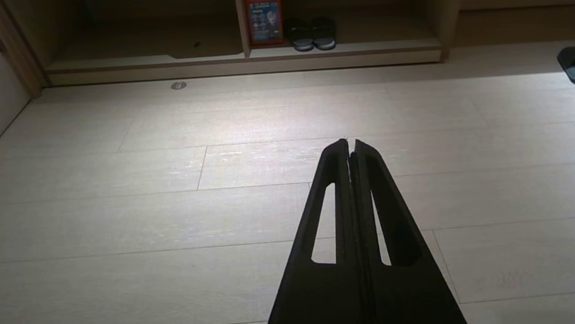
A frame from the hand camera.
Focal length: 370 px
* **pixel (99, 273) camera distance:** 35.4 inches
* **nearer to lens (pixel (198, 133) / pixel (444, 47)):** pixel (198, 133)
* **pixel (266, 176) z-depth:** 42.7 inches
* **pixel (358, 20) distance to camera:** 66.5 inches
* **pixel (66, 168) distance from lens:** 46.8 inches
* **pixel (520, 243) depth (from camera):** 33.0 inches
